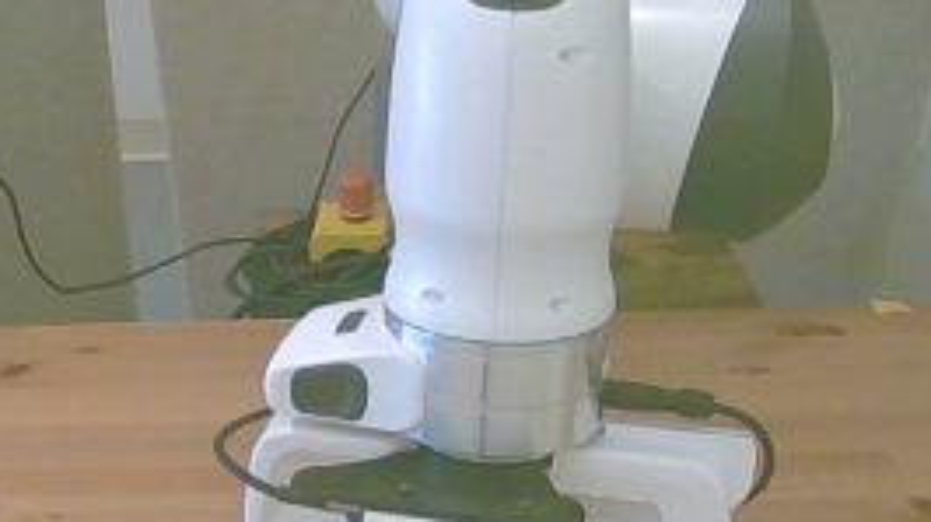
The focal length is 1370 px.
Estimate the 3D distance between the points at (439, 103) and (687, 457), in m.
0.165
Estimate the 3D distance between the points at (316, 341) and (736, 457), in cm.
16.8
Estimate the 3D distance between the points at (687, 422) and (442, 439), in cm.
9.6
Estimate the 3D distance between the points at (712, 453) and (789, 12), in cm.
17.4
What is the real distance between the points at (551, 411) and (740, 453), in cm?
8.0
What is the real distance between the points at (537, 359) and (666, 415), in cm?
6.8
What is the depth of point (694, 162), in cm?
53.2
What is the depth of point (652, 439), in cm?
52.3
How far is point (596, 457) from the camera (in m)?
0.526
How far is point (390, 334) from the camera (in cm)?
51.8
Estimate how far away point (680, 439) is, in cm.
52.3
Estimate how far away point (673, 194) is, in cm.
54.3
